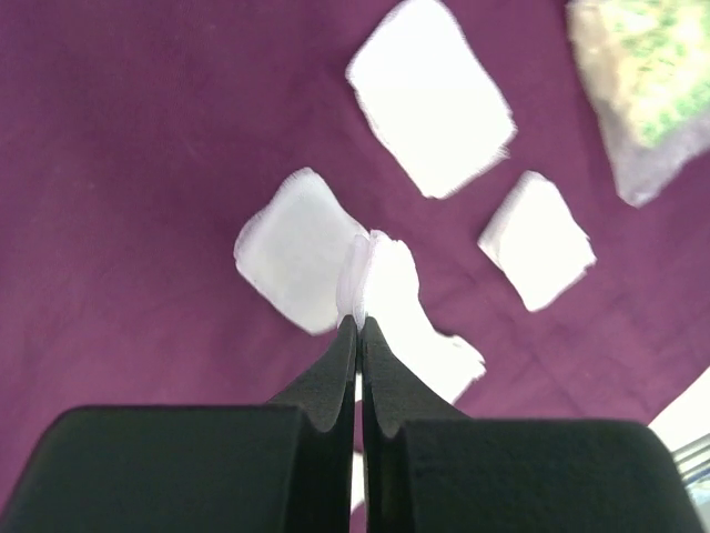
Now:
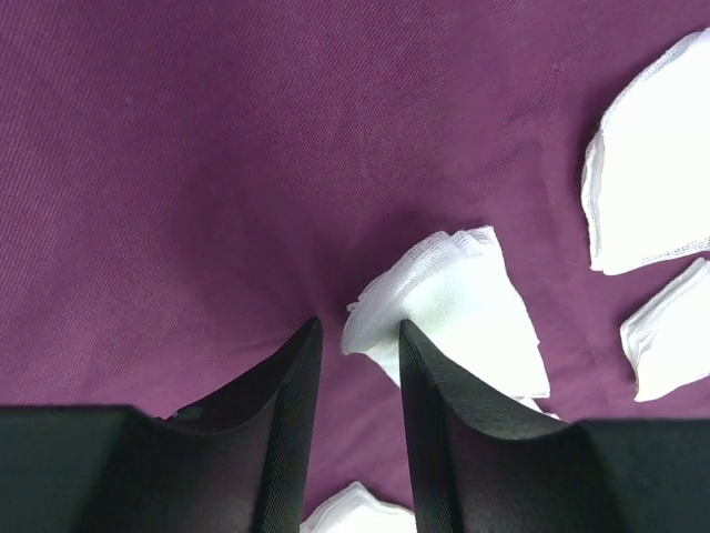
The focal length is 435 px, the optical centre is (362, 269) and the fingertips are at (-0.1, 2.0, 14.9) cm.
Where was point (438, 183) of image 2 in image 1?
[255, 148]
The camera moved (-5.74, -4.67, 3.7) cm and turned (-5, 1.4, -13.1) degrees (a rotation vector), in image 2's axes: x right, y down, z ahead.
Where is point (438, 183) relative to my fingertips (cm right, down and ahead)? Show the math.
Same point in image 1: (255, 148)
Lens distortion: small
Without the rotation = (255, 148) rotated by (5, -1.4, 13.1) degrees = (276, 82)
Disparity in x = 276 - 438 = -162 px
Pixels from centre = 276 - 362 = -86 px
Depth = (focal length · move right - pixels from centre · move ahead) / disparity = (435 · (-5.74) - (-86) · 3.7) / (-162) = (-2496.9 - (-318.2)) / (-162) = -2178.7 / (-162) = 13.4 cm
Right of the camera = (x - centre x) · depth / focal length = (438 - 362) · 13.4 / 435 = 2.3 cm
Down from the camera = (y - centre y) · depth / focal length = (183 - 269) · 13.4 / 435 = -2.6 cm
From the fingertips = (right, down, depth) - fingertips = (2.3, -2.6, 13.4) - (-0.1, 2.0, 14.9) = (2.4, -4.6, -1.5) cm
Between the fingers? no
